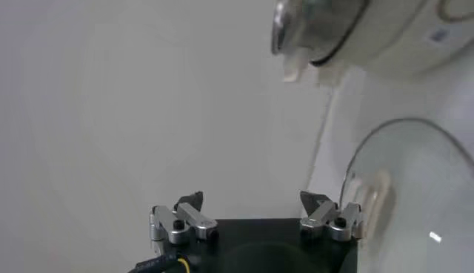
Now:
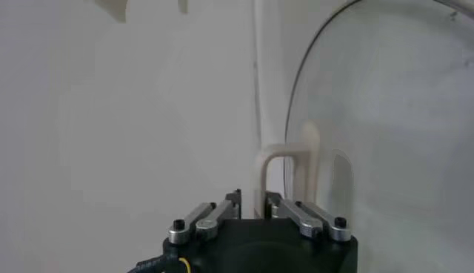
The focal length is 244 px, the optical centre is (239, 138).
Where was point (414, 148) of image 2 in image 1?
[428, 195]
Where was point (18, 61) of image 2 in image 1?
[172, 62]
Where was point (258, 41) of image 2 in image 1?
[336, 89]
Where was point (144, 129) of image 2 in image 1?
[236, 128]
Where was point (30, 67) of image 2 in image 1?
[178, 67]
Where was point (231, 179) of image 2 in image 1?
[285, 180]
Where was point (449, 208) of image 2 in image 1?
[436, 222]
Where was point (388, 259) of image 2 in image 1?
[400, 244]
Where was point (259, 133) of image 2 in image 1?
[315, 153]
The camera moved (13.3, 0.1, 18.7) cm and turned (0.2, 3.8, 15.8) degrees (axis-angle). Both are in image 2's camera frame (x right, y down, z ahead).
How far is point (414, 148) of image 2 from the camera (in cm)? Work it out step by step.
In image 1: (428, 195)
Lens distortion: small
Without the rotation = (428, 195) rotated by (-0.2, -3.8, -15.8) degrees = (411, 144)
Disparity in y = 144 − 148 = -4 px, too small to triangulate
Estimated depth ≈ 13.8 cm
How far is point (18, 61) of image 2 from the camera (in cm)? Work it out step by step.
In image 1: (172, 62)
Lens distortion: small
Without the rotation = (172, 62) rotated by (-0.2, -3.8, -15.8) degrees = (136, 85)
Disparity in x = 136 − 18 = 118 px
Pixels from centre = 136 − 239 = -103 px
Depth = (focal length × move right − pixels from centre × move ahead) ÷ disparity = (244 × 13.3 − (-103) × 18.7) ÷ 118 = (3245.2 − (-1926.1)) ÷ 118 = 5171.3 ÷ 118 = 43.8 cm
